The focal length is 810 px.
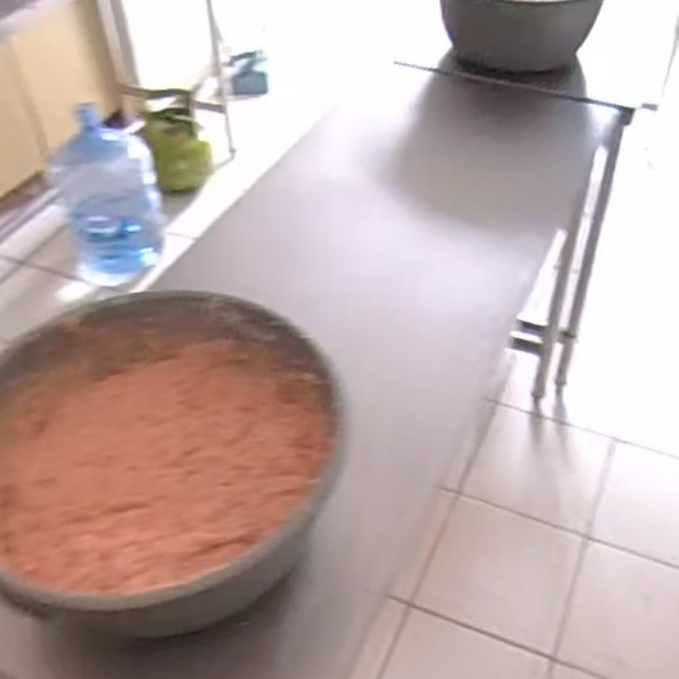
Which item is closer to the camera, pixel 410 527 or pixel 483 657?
pixel 483 657

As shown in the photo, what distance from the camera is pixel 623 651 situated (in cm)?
155.7

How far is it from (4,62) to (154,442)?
6.562 feet

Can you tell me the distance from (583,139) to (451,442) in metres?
0.732

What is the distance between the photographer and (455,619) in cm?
164.1

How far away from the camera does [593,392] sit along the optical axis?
8.328 ft

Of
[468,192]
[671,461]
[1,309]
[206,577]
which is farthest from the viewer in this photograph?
[1,309]

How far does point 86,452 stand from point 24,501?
0.076 metres

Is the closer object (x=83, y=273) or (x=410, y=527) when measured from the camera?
(x=410, y=527)

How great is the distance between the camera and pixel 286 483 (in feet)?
2.614

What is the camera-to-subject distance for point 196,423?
86.8 cm

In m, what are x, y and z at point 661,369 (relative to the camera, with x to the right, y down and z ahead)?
(0.976, 0.091, 2.408)

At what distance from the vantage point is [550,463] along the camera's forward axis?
6.141ft

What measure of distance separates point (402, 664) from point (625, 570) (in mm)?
498

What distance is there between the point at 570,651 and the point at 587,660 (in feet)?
0.117

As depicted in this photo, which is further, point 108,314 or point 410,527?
point 410,527

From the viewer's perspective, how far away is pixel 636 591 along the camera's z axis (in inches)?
63.63

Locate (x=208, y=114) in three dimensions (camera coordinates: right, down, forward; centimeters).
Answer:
(-43.6, -74.8, 273.3)

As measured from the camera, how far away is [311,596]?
0.795 m

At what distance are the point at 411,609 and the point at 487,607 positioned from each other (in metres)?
0.182

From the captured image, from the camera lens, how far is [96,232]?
7.669ft

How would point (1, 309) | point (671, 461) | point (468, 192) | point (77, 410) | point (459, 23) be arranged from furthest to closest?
point (1, 309)
point (671, 461)
point (459, 23)
point (468, 192)
point (77, 410)

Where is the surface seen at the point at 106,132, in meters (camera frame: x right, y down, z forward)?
(-0.630, -0.560, 2.235)
